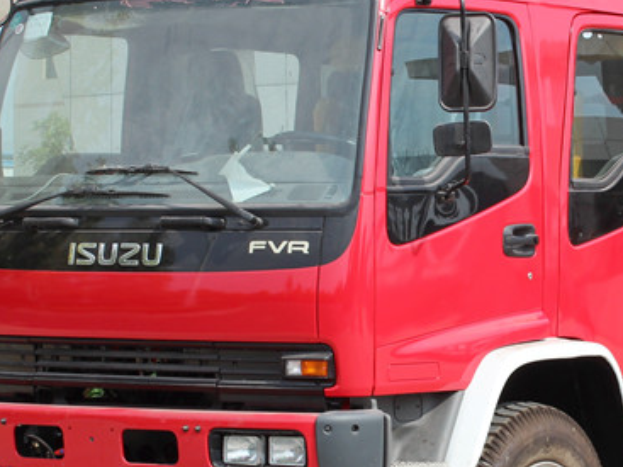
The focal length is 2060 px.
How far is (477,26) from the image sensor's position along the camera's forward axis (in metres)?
7.85

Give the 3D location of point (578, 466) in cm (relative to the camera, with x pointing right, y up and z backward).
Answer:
(107, -94, -825)

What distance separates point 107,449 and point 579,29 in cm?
261

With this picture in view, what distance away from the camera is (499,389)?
7.85m

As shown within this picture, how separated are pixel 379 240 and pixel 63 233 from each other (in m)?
1.32

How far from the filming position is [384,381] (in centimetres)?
757

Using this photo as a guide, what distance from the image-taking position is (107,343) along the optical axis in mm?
8031

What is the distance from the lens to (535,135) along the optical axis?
27.0 feet

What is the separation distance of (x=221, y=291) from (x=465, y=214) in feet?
3.27

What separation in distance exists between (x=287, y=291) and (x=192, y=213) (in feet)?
1.67

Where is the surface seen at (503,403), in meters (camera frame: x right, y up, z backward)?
(0.76, -0.68, -8.15)

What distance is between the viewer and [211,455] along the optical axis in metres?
7.60

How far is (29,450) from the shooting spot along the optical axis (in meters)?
8.21

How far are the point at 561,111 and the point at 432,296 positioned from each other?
1123mm

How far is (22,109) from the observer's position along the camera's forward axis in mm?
8481

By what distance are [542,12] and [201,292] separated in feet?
6.27

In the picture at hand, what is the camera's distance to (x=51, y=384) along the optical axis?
8264mm

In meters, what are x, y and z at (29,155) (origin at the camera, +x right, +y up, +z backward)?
(-1.12, 0.31, -8.39)
